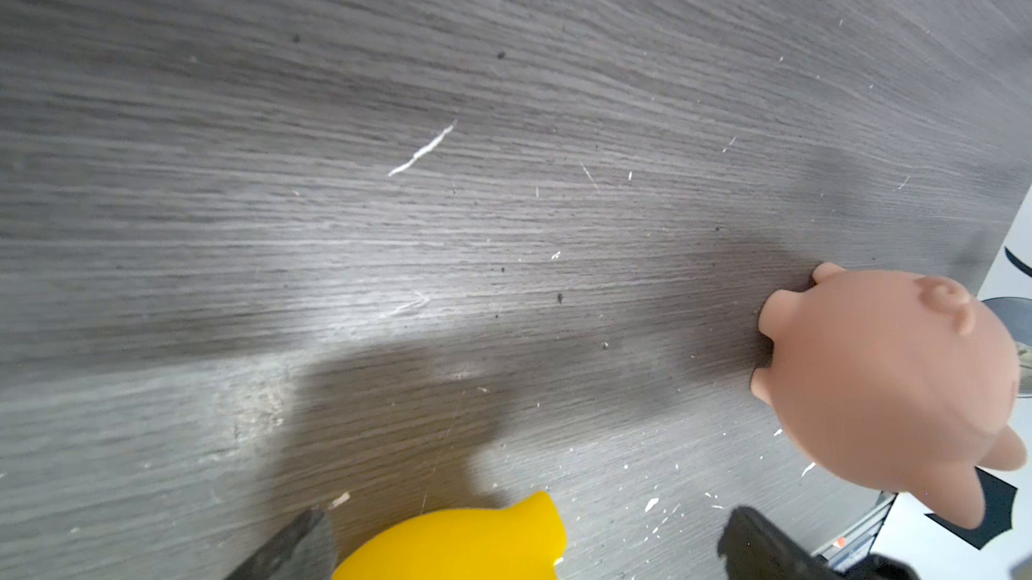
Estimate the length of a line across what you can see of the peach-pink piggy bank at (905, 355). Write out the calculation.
True size ≈ 10.6 cm
Opposite edges: (854, 482), (937, 276)
Size in pixels = sqrt((937 - 854)^2 + (482 - 276)^2) = 222 px
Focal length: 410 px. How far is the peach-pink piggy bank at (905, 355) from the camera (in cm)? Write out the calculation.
Distance from the camera = focal length * true size / size in pixels = 410 * 10.6 / 222 = 19.6 cm
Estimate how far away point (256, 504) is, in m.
0.13
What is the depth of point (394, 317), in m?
0.13
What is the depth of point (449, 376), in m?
0.15
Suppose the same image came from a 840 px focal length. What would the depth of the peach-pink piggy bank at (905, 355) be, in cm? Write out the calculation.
Distance from the camera = focal length * true size / size in pixels = 840 * 10.6 / 222 = 40.1 cm
